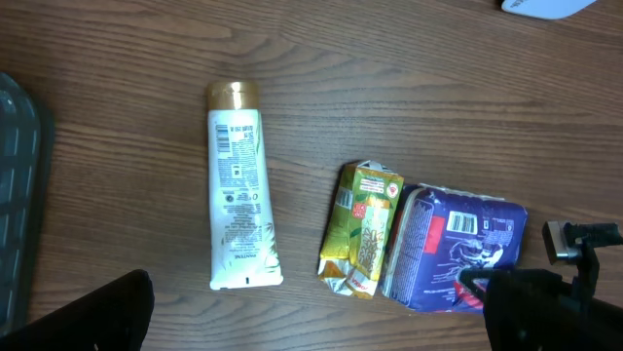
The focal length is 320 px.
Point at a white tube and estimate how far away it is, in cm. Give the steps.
Position in the image: (245, 259)
Endpoints: (234, 82), (247, 286)
Size in the image = sqrt((247 - 234)**2 + (286 - 82)**2) = 204 px
Real size ~ 20.9 cm
Depth = focal length * real size / size in the image = 320 * 20.9 / 204 = 32.8 cm
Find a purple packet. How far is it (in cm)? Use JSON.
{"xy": [458, 228], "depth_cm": 31.5}
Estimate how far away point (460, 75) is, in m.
0.36
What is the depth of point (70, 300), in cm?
32.3
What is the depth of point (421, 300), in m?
0.32
